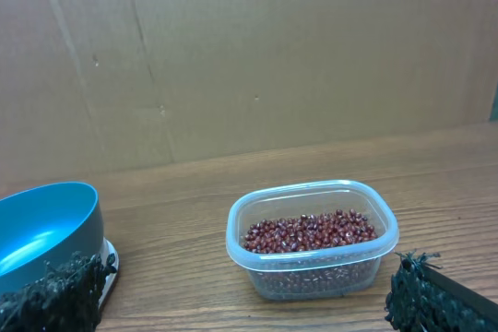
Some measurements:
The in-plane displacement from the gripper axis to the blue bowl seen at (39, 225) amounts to 267mm left and 153mm down.
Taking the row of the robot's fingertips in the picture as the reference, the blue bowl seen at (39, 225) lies above it.
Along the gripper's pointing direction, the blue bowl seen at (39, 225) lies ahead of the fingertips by 233mm.
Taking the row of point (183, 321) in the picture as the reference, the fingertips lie above it.
